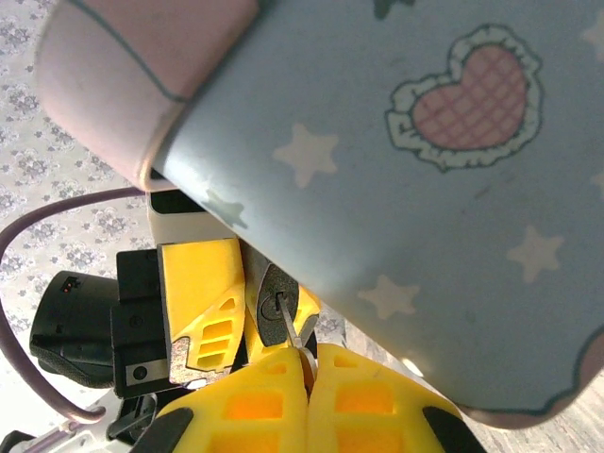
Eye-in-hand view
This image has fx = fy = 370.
Between the tin at pixel (426,170) and the thin metal key at pixel (288,321), the lens is nearest to the tin.
Looking at pixel (160,340) and pixel (108,287), what sits nearer the lens is pixel (160,340).
The distance of pixel (108,287) from the thin metal key at pixel (288,321) is about 19cm.
The Euclidean distance from the tin at pixel (426,170) to pixel (17,60) measures 86cm.
